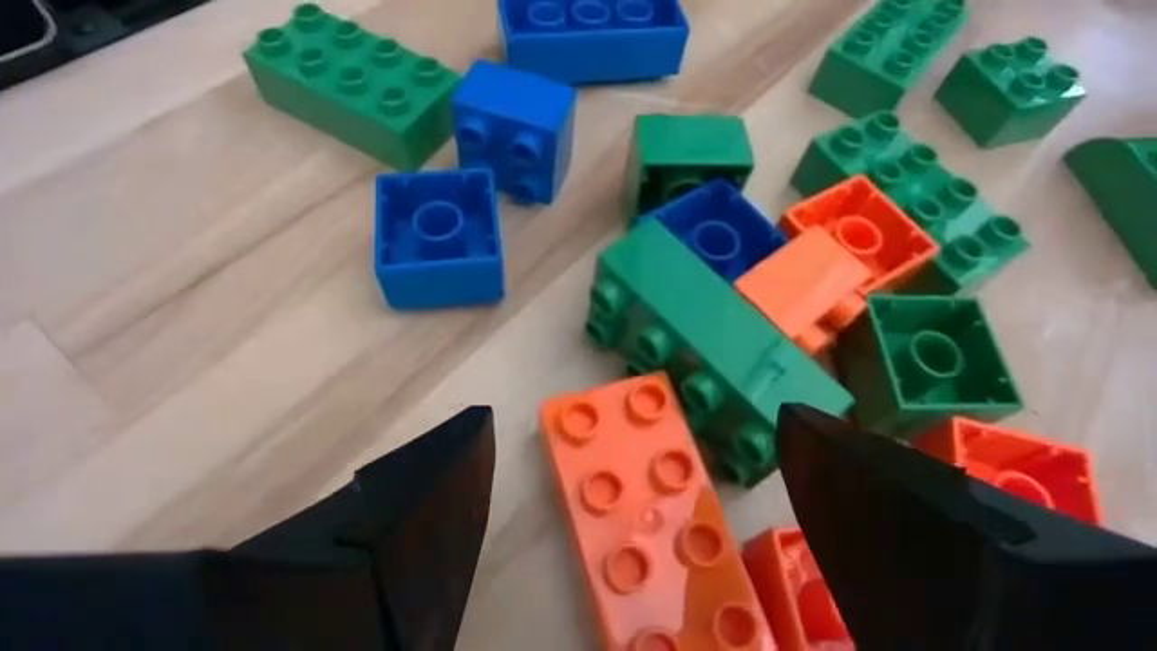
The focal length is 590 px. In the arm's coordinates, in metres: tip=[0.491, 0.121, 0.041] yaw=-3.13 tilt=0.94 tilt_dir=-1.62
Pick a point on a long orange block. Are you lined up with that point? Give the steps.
Long orange block: at (644, 507)
Going straight down, the gripper lands at: (624, 463)
Offset right in the picture ~ 0.005 m
Offset up in the picture ~ -0.009 m
Picture right, in the arm's axes = (cos(yaw), sin(yaw)) = (cos(-3.13), sin(-3.13)) = (-1.000, -0.012)
Picture up, in the arm's axes = (-sin(yaw), cos(yaw)) = (0.012, -1.000)
Move = offset right * picture right + offset up * picture up = 0.005 * (-1.000, -0.012) + (-0.009) * (0.012, -1.000) = (-0.005, 0.009) m
Target = tip + move = (0.491, 0.121) + (-0.005, 0.009) = (0.486, 0.130) m
Length of the move = sqrt((-0.005)**2 + 0.009**2) = 0.010 m
Lined up (within 0.02 m)? 0.010 < 0.02, so yes
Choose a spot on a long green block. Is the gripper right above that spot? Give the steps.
Long green block: at (713, 362)
Going straight down, the gripper lands at: (624, 463)
Offset right in the picture ~ 0.019 m
Offset up in the picture ~ 0.020 m
Picture right, in the arm's axes = (cos(yaw), sin(yaw)) = (cos(-3.13), sin(-3.13)) = (-1.000, -0.012)
Picture up, in the arm's axes = (-sin(yaw), cos(yaw)) = (0.012, -1.000)
Move = offset right * picture right + offset up * picture up = 0.019 * (-1.000, -0.012) + 0.020 * (0.012, -1.000) = (-0.019, -0.020) m
Target = tip + move = (0.491, 0.121) + (-0.019, -0.020) = (0.472, 0.101) m
Length of the move = sqrt((-0.019)**2 + (-0.020)**2) = 0.028 m
Lined up (within 0.02 m)? 0.028 >= 0.02, so no
